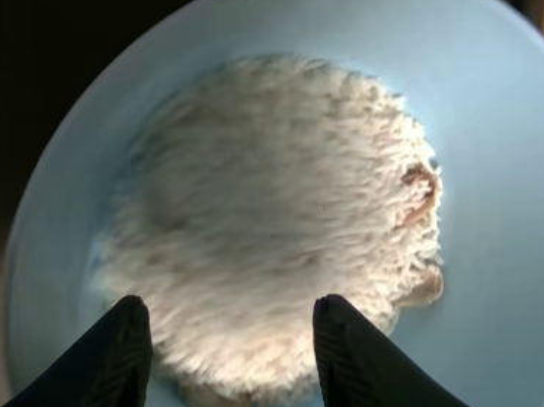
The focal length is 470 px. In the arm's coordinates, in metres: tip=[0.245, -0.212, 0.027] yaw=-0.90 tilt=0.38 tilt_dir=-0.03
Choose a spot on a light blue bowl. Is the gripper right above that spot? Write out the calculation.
Light blue bowl: pixel (522, 262)
Where the gripper would land: (196, 265)
Gap right in the picture ≈ 0.085 m
Gap up in the picture ≈ 0.000 m
Picture right, in the arm's axes = (cos(yaw), sin(yaw)) = (cos(-0.90), sin(-0.90)) = (0.622, -0.783)
Picture up, in the arm's axes = (-sin(yaw), cos(yaw)) = (0.783, 0.622)
Move = gap right · picture right + gap up · picture up = 0.085 · (0.622, -0.783) + 0.000 · (0.783, 0.622) = (0.053, -0.067) m
New position = tip + move = (0.245, -0.212) + (0.053, -0.067) = (0.298, -0.279) m
Length of the move = √(0.053² + (-0.067)²) = 0.085 m
Lined up (within 0.02 m)? 0.085 ≥ 0.02, so no
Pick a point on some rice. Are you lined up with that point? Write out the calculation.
Rice: pixel (280, 198)
Where the gripper would land: (196, 265)
Gap right in the picture ≈ 0.021 m
Gap up in the picture ≈ 0.017 m
Picture right, in the arm's axes = (cos(yaw), sin(yaw)) = (cos(-0.90), sin(-0.90)) = (0.622, -0.783)
Picture up, in the arm's axes = (-sin(yaw), cos(yaw)) = (0.783, 0.622)
Move = gap right · picture right + gap up · picture up = 0.021 · (0.622, -0.783) + 0.017 · (0.783, 0.622) = (0.026, -0.006) m
New position = tip + move = (0.245, -0.212) + (0.026, -0.006) = (0.271, -0.218) m
Length of the move = √(0.026² + (-0.006)²) = 0.027 m
Lined up (within 0.02 m)? 0.027 ≥ 0.02, so no
